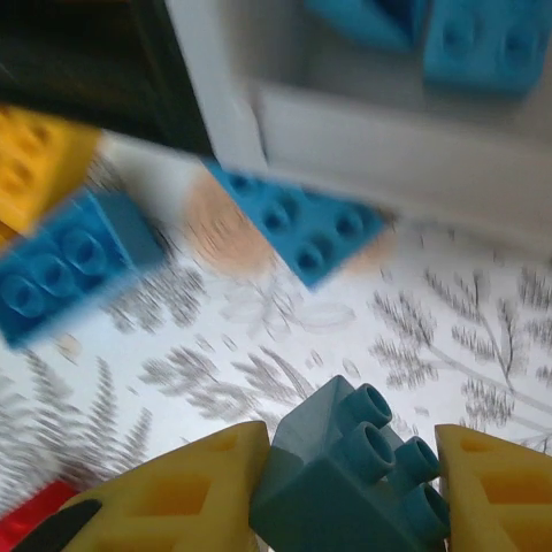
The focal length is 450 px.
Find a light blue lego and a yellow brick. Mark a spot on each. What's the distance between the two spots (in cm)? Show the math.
Light blue lego: at (96, 246), depth ≈ 15.2 cm
Yellow brick: at (32, 158), depth ≈ 15.4 cm
Difference across the image ≈ 3.9 cm
Depth difference = 15.4 − 15.2 = 0.2 cm
Straight-line distance = √(difference across the image² + depth difference²) = √(3.9² + 0.2²) = 3.9 cm
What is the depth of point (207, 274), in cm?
16.9
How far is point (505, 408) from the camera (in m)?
0.155
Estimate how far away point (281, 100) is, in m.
0.111
